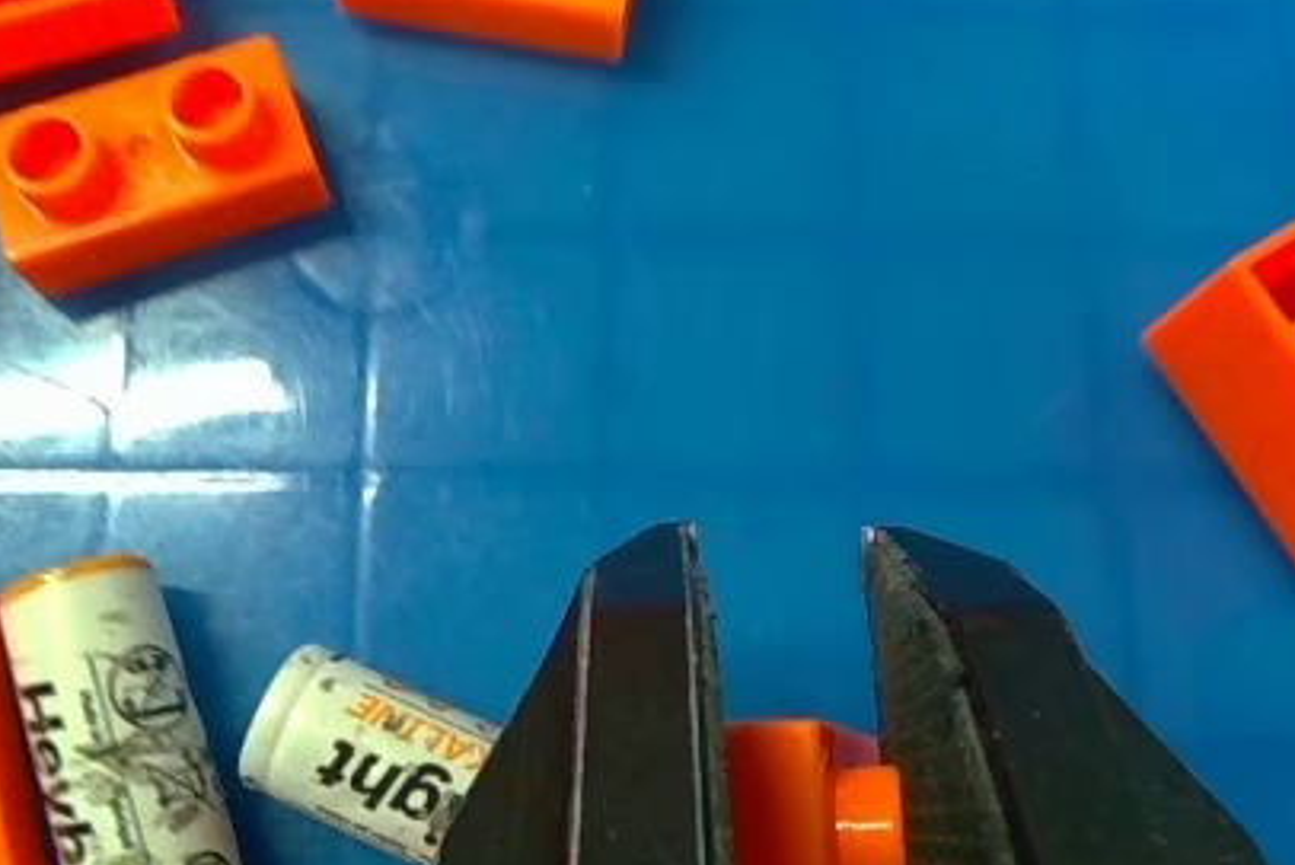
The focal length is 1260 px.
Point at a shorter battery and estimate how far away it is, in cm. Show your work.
Location: (368, 754)
Edge pixels: (331, 824), (394, 684)
Size in the image = √((394 − 331)² + (824 − 684)²) = 154 px
Actual size ≈ 1.3 cm
Distance = focal length × actual size / size in the image = 1260 × 1.3 / 154 = 10.6 cm
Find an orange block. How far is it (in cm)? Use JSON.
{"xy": [818, 831], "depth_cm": 8.7}
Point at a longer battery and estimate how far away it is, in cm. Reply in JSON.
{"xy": [148, 844], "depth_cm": 10.6}
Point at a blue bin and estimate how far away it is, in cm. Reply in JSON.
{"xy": [865, 304], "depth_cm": 13.3}
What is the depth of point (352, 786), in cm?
11.0
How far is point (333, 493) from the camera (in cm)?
12.6
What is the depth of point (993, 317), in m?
0.133
